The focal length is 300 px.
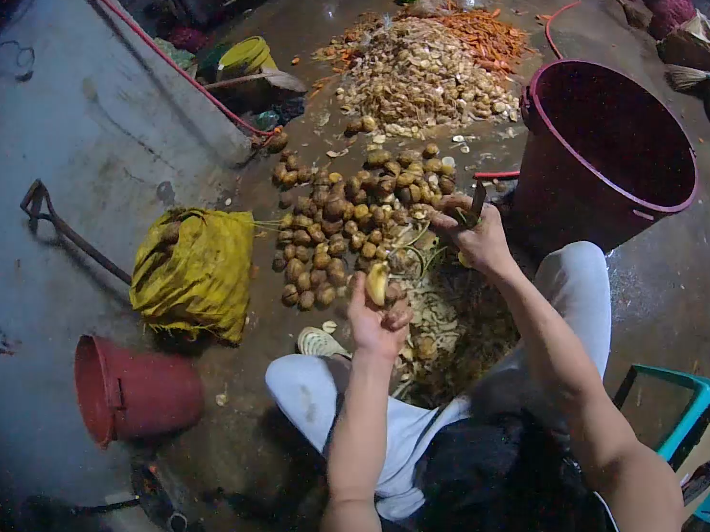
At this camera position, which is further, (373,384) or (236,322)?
(236,322)

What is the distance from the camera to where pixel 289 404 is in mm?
445

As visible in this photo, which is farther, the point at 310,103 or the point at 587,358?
the point at 310,103

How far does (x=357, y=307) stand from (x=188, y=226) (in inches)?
30.02

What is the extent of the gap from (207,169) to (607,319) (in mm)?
1529

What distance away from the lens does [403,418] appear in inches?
20.24

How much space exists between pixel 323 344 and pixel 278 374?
47.3 centimetres

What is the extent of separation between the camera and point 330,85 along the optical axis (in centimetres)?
138.2

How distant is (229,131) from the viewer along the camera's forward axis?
1.228 m

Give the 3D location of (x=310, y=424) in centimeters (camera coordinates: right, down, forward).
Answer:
(-7.9, 26.0, 43.2)

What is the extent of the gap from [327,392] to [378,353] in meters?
0.132

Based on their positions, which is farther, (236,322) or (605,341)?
(236,322)

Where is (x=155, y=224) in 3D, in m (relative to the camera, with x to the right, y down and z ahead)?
(-0.809, -0.163, 0.981)

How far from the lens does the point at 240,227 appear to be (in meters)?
1.062

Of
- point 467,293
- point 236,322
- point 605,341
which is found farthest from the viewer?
point 236,322

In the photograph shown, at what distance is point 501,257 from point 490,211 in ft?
0.205

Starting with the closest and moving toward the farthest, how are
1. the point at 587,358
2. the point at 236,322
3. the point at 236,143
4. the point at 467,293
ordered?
the point at 587,358, the point at 467,293, the point at 236,322, the point at 236,143

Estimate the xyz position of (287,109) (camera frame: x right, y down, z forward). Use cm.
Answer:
(-38.6, -84.2, 140.0)

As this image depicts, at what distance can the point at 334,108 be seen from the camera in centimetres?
131.8

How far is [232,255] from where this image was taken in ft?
3.167

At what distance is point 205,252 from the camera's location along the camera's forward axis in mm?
881

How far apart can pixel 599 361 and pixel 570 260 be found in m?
0.178

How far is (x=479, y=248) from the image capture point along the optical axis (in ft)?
1.157
